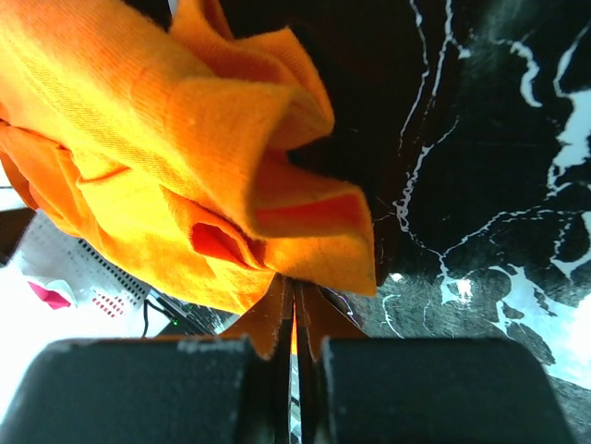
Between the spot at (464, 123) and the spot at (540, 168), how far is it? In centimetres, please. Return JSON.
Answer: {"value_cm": 1.4}
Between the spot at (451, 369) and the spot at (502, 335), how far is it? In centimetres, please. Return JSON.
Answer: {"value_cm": 7.3}
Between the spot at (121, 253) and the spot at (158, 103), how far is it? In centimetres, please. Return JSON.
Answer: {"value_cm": 19.0}
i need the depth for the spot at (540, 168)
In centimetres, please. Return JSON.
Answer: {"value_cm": 5.7}
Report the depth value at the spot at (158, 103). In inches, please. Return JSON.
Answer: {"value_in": 2.8}
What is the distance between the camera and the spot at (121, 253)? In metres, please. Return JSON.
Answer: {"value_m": 0.234}
